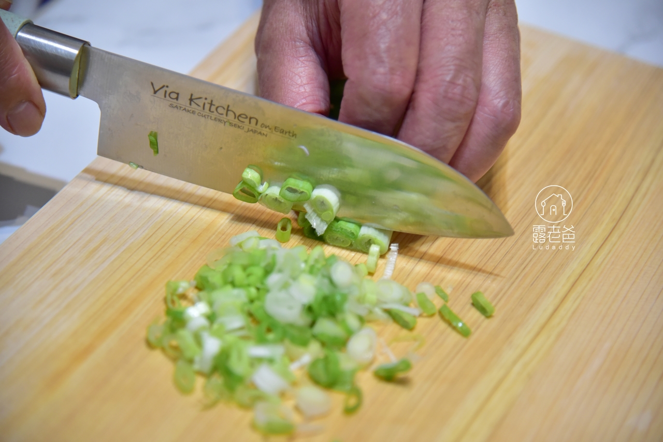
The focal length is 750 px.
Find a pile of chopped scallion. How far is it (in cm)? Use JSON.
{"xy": [285, 329], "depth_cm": 25.0}
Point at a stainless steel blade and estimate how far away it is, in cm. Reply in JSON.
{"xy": [277, 149], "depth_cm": 27.4}
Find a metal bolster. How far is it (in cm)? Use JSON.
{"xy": [53, 58], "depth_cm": 27.1}
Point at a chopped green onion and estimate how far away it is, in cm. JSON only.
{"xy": [272, 418], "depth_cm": 23.7}
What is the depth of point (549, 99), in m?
0.350
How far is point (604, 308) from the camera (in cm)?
27.5
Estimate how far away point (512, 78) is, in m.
0.282
